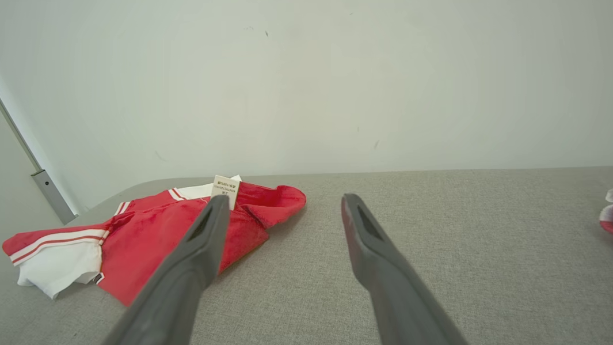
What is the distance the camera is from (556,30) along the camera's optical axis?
411mm

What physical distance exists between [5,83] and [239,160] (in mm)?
805

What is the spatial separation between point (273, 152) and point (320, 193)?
0.880ft

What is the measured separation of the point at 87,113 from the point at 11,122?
0.275 metres

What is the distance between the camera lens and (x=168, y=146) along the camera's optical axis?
72.2cm

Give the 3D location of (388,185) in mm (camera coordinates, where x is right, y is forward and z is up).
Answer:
(112, 396, -17)

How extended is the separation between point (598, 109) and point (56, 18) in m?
1.117

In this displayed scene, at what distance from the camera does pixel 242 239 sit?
28.4 cm

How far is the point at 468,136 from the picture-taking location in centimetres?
51.2

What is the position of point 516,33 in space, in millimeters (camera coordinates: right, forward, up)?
(314, 427, 208)

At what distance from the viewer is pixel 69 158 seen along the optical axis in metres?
0.863

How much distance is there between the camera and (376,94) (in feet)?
1.712

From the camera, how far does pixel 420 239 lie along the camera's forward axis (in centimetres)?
27.7

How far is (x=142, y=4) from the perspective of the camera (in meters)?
0.567

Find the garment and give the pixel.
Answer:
(156, 231)

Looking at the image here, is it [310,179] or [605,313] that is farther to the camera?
[310,179]

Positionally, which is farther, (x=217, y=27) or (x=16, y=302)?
(x=217, y=27)
